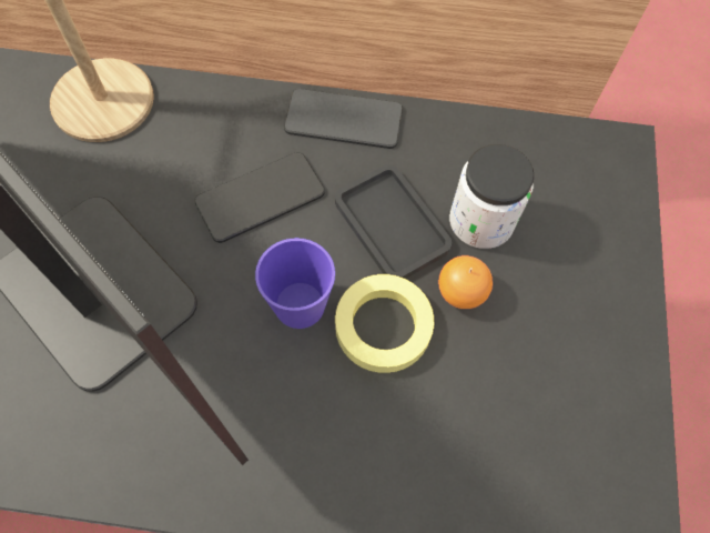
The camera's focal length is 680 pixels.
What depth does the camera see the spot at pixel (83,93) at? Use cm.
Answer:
94.8 cm
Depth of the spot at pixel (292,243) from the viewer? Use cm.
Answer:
77.3 cm
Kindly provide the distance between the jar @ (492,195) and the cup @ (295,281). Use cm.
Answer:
25.7 cm
